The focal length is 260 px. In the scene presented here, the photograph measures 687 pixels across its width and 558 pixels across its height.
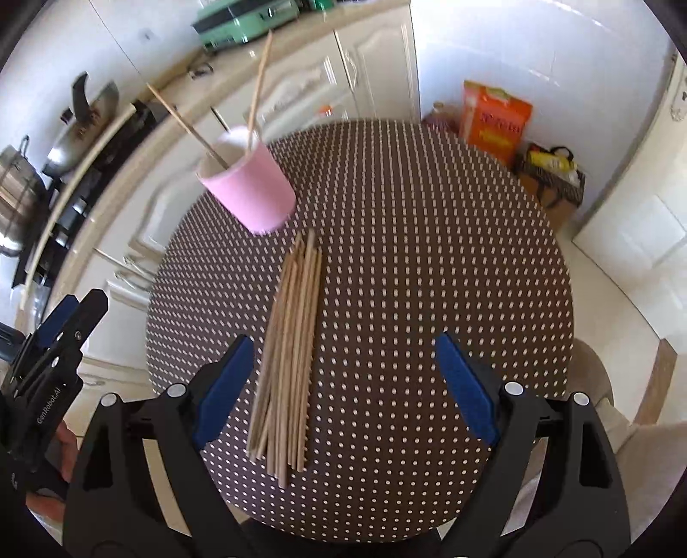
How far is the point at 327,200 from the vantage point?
12.99 inches

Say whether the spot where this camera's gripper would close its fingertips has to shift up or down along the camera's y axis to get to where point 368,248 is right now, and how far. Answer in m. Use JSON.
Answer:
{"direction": "up", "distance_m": 0.055}

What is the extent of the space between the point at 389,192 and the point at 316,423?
0.274m

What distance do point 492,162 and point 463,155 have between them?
42mm

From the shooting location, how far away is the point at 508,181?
283 mm

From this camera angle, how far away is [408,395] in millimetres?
220

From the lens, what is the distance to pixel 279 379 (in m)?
0.244

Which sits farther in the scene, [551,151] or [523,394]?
[551,151]

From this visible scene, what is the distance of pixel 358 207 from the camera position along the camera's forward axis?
1.034ft

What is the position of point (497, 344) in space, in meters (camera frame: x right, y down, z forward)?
(0.147, 0.077, 0.217)

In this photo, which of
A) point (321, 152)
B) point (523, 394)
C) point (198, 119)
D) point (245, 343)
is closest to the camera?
point (523, 394)

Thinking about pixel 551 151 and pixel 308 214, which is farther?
pixel 551 151

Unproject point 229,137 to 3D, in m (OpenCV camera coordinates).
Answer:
(-0.140, -0.153, 0.271)

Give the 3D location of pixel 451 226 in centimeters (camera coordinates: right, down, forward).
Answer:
(11.8, -4.2, 27.7)

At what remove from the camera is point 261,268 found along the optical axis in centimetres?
31.3

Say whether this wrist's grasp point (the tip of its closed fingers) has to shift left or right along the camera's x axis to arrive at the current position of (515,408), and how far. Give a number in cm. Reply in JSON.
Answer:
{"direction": "right", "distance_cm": 4.9}

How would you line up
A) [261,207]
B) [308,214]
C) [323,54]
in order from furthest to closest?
[323,54]
[308,214]
[261,207]

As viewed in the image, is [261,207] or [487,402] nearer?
[487,402]

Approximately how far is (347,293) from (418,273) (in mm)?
77

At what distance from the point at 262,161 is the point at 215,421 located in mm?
251

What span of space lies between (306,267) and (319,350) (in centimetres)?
9.0

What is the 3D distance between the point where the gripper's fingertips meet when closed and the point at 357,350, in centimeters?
13.0

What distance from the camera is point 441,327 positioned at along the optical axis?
0.783ft

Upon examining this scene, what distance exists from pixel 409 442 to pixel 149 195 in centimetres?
63.8

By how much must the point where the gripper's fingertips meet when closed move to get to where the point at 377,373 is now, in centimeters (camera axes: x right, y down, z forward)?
(2.9, 6.6, 10.6)

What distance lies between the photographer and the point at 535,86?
582 millimetres

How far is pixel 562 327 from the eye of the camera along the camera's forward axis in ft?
0.663
